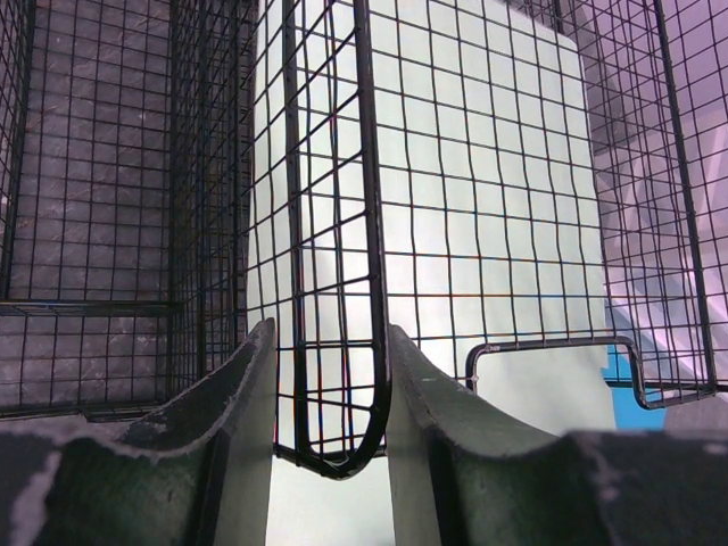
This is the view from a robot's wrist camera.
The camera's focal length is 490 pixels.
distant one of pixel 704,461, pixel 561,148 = pixel 561,148
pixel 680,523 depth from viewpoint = 31 millimeters
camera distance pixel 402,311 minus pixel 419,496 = 314 millimeters
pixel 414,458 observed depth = 98 millimeters
